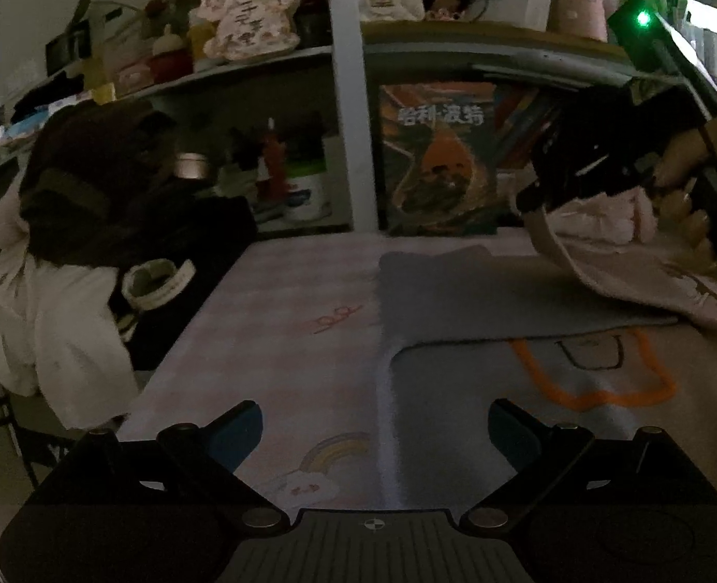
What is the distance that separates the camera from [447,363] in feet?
0.984

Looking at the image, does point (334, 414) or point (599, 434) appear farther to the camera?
point (334, 414)

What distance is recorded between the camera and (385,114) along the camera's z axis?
523 mm

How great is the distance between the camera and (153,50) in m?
0.514

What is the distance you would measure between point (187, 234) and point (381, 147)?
30.5 centimetres

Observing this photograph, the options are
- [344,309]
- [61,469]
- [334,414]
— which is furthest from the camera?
[344,309]

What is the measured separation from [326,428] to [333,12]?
52.8 centimetres

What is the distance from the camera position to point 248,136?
730mm

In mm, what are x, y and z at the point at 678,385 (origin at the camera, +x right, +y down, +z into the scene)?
(262, 74, 230)

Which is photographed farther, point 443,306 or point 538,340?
point 443,306

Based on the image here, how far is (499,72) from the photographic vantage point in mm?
521

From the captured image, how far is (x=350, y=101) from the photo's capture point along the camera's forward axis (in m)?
0.516

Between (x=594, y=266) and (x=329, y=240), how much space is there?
379 millimetres

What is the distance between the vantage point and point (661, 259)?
44.9 centimetres

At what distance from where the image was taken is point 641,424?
20.7 cm

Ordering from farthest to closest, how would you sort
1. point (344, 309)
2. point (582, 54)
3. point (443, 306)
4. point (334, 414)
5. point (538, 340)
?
point (582, 54), point (344, 309), point (443, 306), point (538, 340), point (334, 414)

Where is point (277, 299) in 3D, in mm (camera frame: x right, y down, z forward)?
(-93, 8, 438)

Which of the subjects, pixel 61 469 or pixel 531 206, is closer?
pixel 61 469

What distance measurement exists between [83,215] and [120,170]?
8.2 centimetres

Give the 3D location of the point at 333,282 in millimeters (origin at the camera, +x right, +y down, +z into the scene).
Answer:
(-30, -11, 461)

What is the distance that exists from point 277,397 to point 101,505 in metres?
0.244

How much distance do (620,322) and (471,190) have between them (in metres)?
0.291

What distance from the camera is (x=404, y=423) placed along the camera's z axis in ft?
0.838
